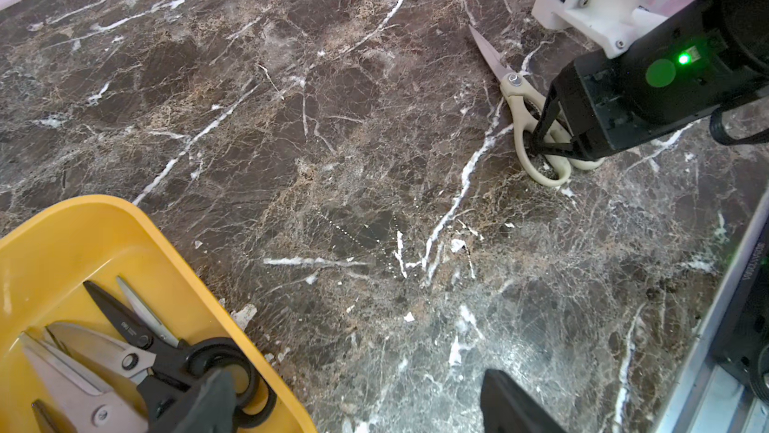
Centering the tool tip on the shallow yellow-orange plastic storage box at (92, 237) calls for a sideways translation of 19 cm left.
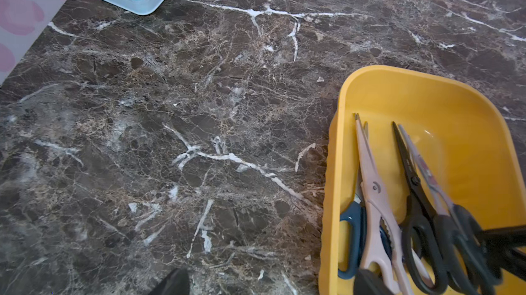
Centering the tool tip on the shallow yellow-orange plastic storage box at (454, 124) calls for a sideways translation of 20 cm right.
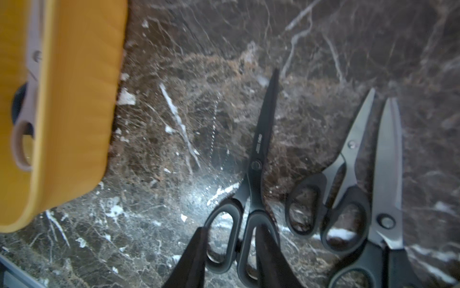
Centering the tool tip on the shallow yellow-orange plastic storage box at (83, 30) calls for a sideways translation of 11 cm left.
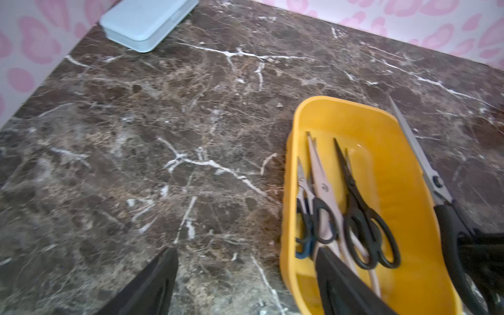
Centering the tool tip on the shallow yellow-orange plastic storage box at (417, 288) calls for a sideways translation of 18 cm right.
